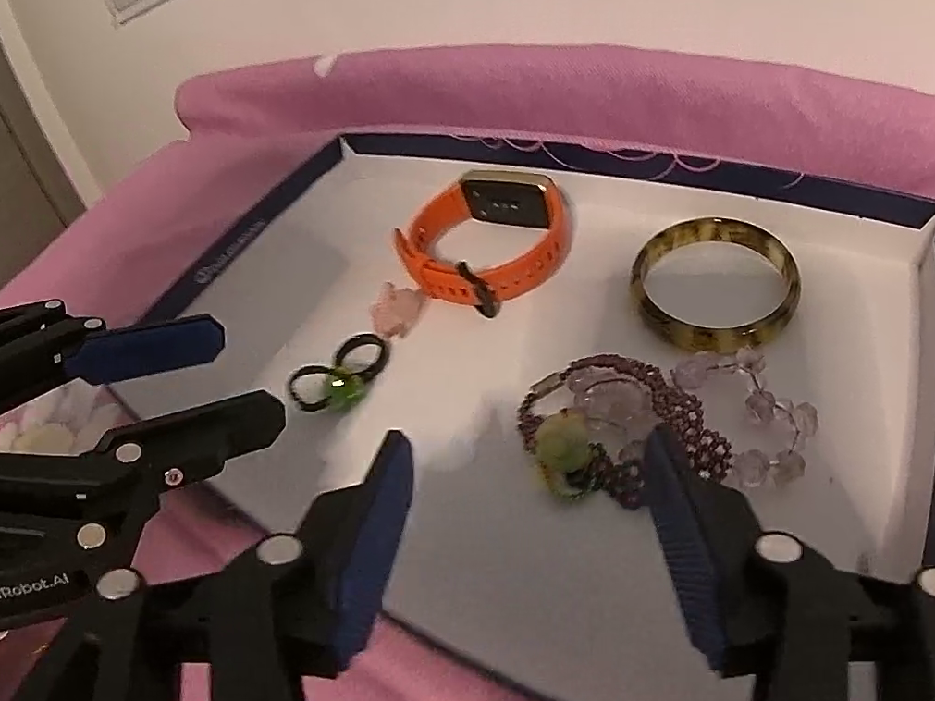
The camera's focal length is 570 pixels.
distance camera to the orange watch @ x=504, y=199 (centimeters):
23.8
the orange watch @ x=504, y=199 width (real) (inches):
2.7
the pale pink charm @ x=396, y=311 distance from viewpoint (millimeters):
218
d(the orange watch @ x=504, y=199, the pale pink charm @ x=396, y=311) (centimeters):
6.6
